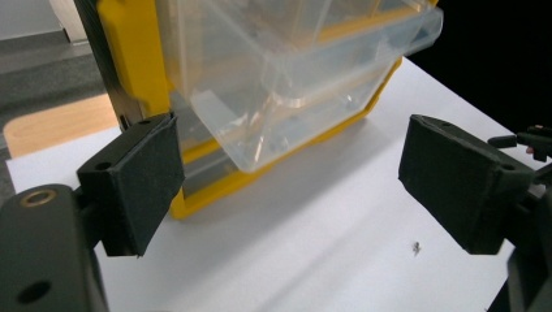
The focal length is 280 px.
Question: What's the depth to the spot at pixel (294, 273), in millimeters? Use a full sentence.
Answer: The camera is separated from the spot at pixel (294, 273) by 341 mm.

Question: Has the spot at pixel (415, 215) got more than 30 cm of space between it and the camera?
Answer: Yes.

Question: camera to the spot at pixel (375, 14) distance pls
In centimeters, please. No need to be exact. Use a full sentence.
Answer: In camera coordinates, the spot at pixel (375, 14) has a depth of 19 cm.

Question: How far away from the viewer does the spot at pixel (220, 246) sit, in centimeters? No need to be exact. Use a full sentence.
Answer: The spot at pixel (220, 246) appears at a camera distance of 34 cm.

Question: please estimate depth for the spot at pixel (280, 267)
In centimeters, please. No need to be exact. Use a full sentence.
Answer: In this image, the depth of the spot at pixel (280, 267) is roughly 34 cm.

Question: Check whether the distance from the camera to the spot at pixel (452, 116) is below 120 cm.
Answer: Yes.

